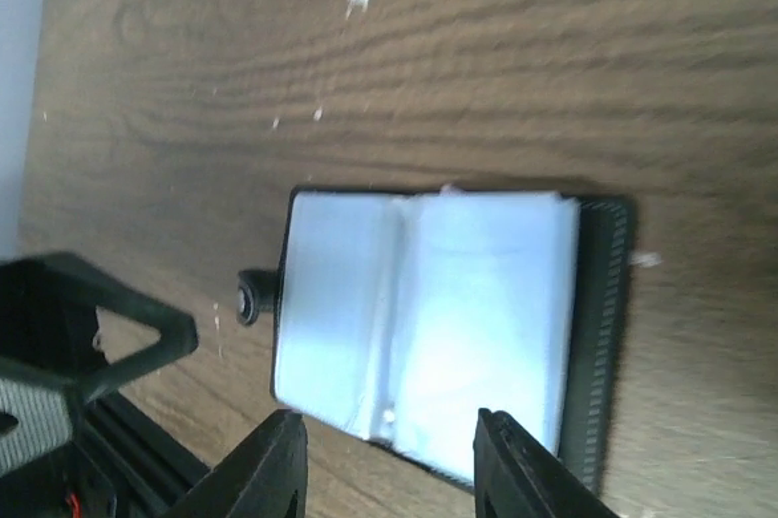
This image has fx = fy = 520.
Is the card holder at pixel (607, 215) sitting left or right of the fingertips?
Right.
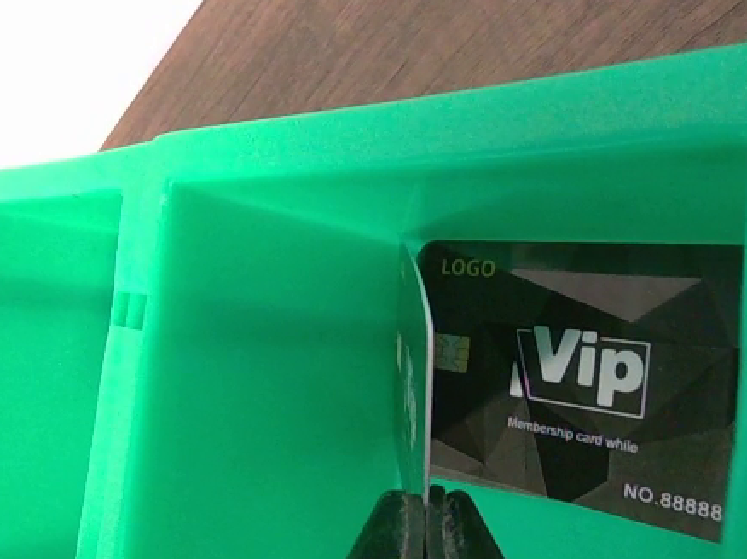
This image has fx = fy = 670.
Is the black card at pixel (585, 358) sitting left or right of the fingertips?
Right.
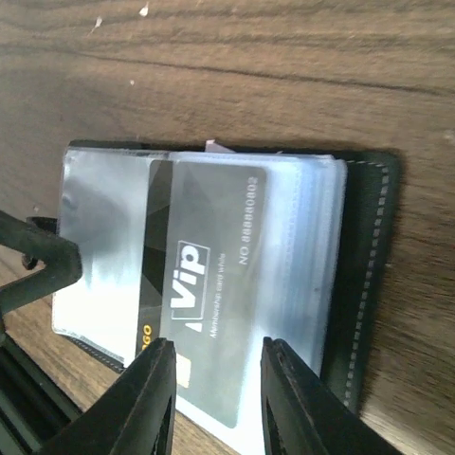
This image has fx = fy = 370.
Is the card holder at pixel (373, 170) sitting left or right of the fingertips?
Right.
